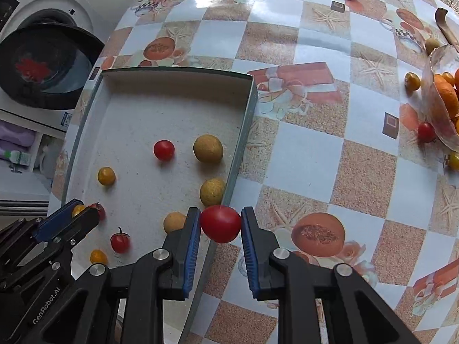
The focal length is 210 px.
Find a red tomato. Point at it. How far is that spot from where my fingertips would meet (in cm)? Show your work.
Where the fingertips would meet: at (221, 219), depth: about 12.9 cm
Red tomato: at (220, 221), depth: about 10.8 cm
Forward = object depth - fingertip depth = 10.8 - 12.9 = -2.1 cm
Right of the fingertips: about -0.1 cm
Down from the fingertips: about -0.5 cm
Distance = sqrt(forward^2 + right^2 + down^2) = sqrt((-2.1)^2 + (-0.1)^2 + (-0.5)^2) = 2.2 cm
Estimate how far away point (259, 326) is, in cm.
16.5
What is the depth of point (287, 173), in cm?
18.7
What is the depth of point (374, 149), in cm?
16.5
